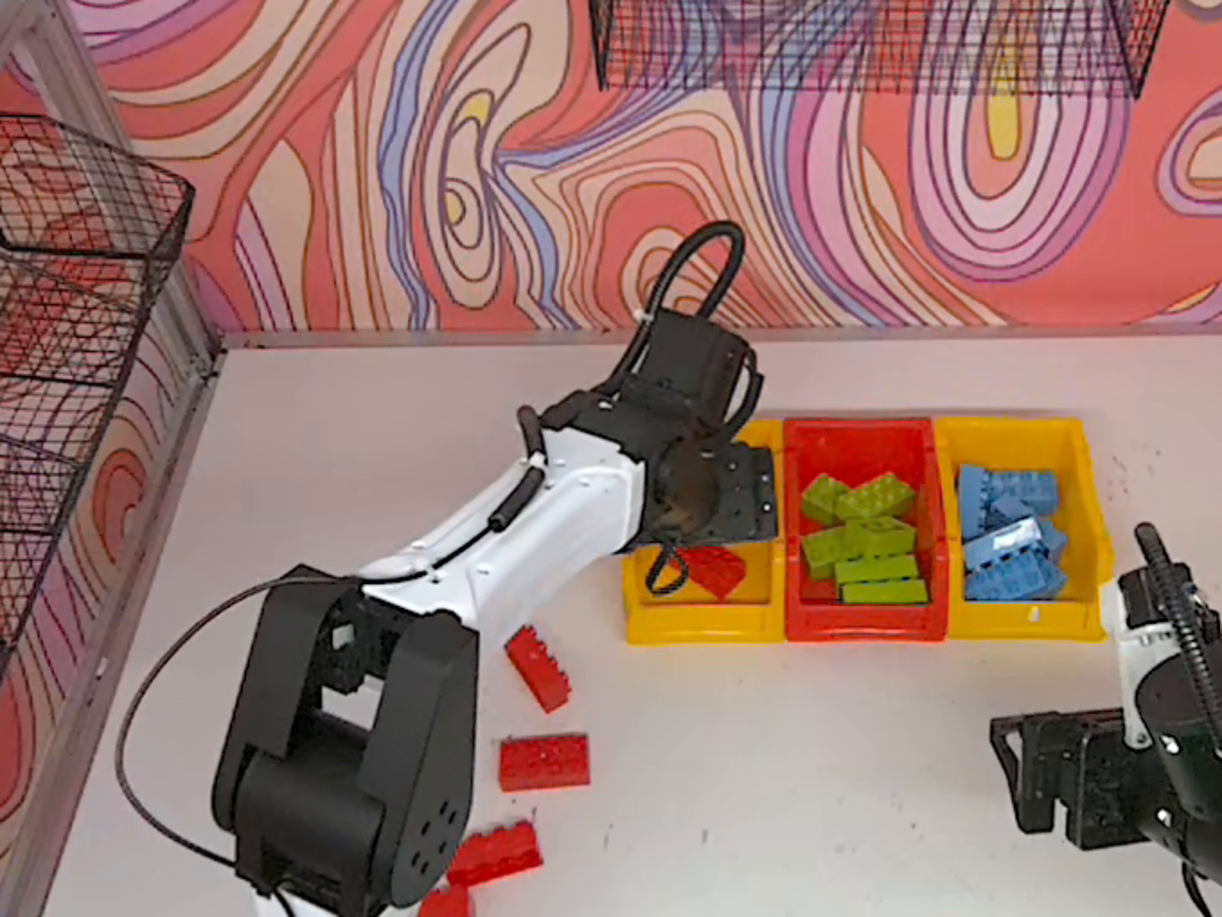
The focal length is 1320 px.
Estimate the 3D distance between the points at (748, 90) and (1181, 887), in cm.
71.5
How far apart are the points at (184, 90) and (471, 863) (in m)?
0.672
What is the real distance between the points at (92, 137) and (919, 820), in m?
0.716
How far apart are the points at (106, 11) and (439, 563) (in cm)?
69.4
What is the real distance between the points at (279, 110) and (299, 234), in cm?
13.0
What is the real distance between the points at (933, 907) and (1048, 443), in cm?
38.2
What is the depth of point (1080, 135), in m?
1.139
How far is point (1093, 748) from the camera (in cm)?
68.1
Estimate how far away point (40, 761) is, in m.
1.009
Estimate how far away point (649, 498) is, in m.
0.730
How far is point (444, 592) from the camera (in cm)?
57.0
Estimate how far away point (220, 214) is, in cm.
117.6
